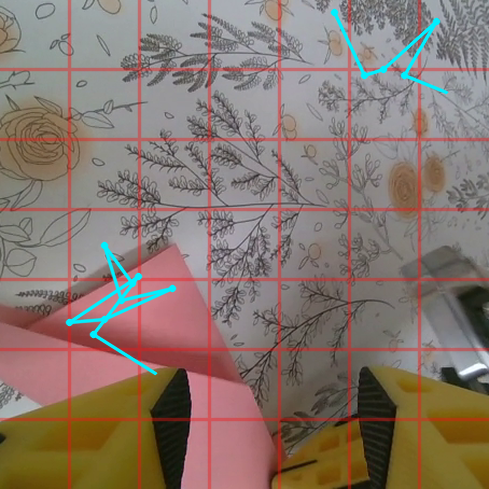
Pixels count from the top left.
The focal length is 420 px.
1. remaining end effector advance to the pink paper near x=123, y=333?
Around 5.6 centimetres to go.
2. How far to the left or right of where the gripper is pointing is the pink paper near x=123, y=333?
I'd say 5.6 centimetres to the left.
